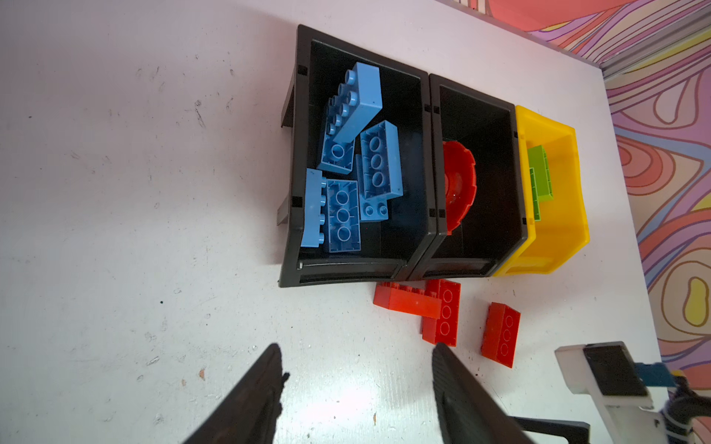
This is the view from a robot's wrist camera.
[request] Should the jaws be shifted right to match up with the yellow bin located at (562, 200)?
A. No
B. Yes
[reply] B. Yes
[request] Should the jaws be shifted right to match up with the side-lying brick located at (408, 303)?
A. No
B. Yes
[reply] B. Yes
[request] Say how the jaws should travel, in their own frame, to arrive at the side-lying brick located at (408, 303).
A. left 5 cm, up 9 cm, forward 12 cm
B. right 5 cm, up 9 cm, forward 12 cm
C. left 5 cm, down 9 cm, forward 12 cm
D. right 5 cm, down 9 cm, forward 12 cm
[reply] D. right 5 cm, down 9 cm, forward 12 cm
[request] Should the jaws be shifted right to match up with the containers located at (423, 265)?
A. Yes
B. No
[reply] A. Yes
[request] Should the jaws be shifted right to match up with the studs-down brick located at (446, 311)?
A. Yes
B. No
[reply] A. Yes
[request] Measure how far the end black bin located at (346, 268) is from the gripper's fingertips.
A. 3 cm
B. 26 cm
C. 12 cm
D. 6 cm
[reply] C. 12 cm
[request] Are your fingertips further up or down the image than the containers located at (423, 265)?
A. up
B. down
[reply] B. down
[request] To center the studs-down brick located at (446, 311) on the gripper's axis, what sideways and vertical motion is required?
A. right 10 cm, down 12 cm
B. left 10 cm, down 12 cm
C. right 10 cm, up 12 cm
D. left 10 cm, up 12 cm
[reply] A. right 10 cm, down 12 cm
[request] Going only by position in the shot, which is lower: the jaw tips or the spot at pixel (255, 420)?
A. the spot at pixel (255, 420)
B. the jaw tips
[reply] A. the spot at pixel (255, 420)
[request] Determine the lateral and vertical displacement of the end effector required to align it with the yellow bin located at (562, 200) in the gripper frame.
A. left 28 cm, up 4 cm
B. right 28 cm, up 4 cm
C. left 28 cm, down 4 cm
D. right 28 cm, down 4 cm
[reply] D. right 28 cm, down 4 cm
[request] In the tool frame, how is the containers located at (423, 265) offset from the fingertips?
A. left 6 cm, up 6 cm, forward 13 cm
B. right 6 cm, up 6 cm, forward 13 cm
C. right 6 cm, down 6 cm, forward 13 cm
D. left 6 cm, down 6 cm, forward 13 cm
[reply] C. right 6 cm, down 6 cm, forward 13 cm
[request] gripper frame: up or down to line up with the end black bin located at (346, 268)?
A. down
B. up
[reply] A. down
